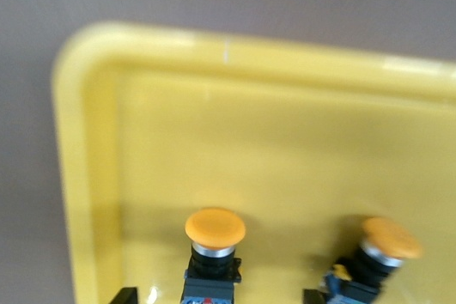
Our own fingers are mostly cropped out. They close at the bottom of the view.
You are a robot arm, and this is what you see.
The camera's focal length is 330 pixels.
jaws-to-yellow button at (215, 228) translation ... 0.8 centimeters to the left; 2.2 centimeters up; 5.7 centimeters forward
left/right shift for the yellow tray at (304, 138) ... 5.0 centimeters to the right
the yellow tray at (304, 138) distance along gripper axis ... 6.5 centimeters
